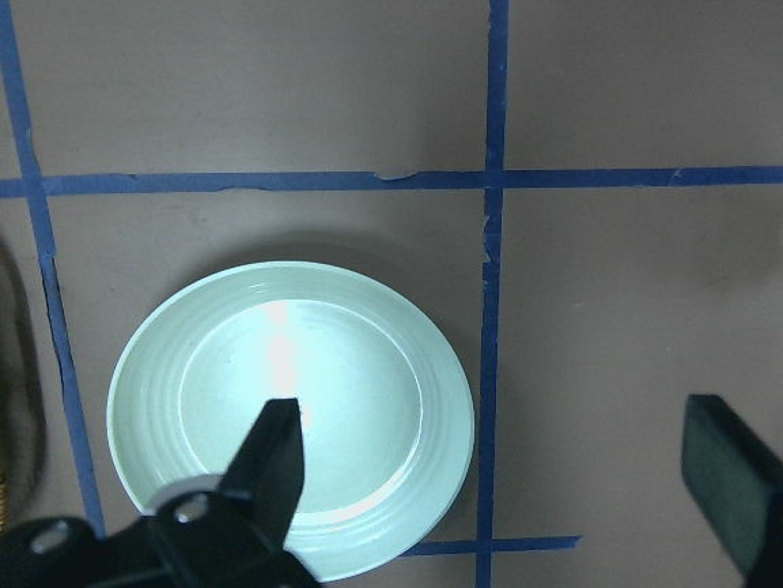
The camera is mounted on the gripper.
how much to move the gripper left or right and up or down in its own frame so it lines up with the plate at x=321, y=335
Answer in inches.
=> The in-plane displacement from the gripper axis to the plate at x=321, y=335 amounts to 3.3 inches left and 1.7 inches down.
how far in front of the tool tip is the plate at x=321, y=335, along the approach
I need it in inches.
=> Ignoring sideways offset, the plate at x=321, y=335 is ahead of the fingertips along the gripper's axis by 7.3 inches.
